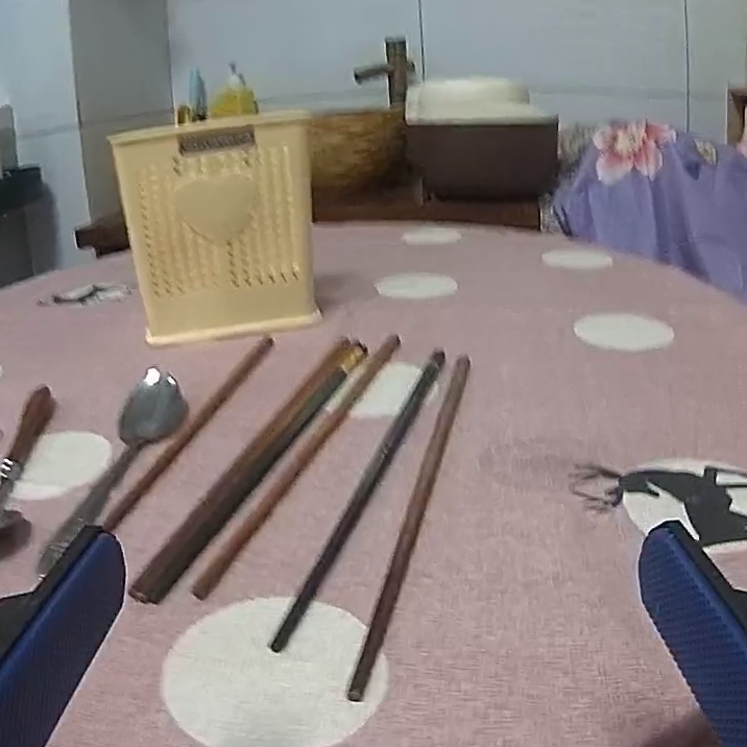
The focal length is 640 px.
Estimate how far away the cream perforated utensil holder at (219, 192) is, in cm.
45.0
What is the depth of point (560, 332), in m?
0.424
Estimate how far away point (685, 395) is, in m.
0.324
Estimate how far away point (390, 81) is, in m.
1.229
